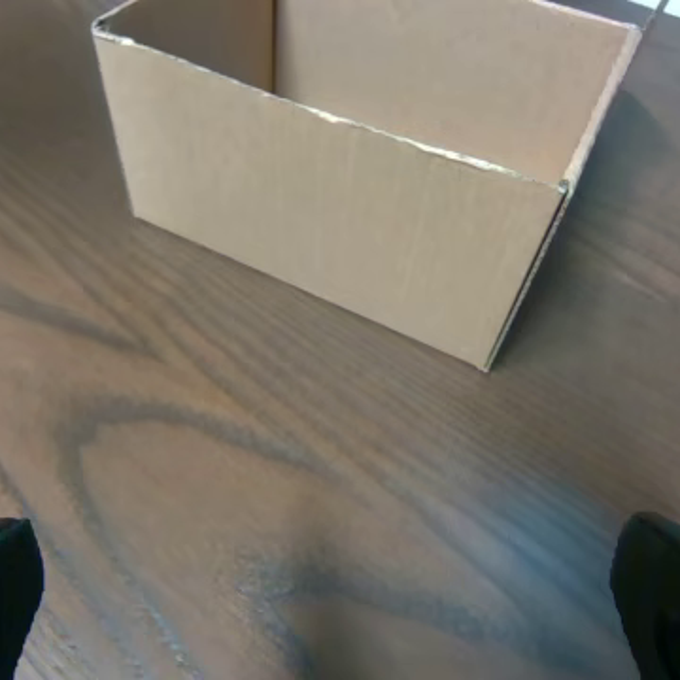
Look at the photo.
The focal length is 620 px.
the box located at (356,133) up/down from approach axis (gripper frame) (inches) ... 1.8 up
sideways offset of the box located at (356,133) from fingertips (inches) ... 0.5 to the right
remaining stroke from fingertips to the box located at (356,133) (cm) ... 15.8
